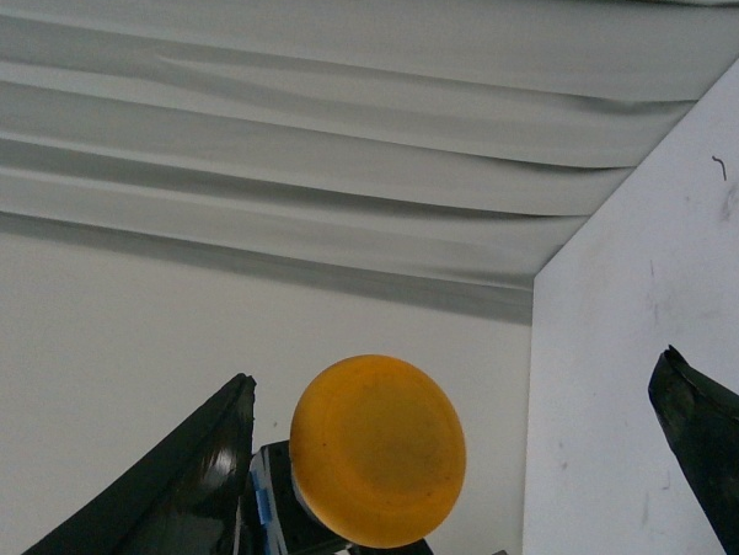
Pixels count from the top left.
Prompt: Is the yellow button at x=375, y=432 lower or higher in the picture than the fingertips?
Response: lower

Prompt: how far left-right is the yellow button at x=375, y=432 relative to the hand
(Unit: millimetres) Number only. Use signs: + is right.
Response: -12

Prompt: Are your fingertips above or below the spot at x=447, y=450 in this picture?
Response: above

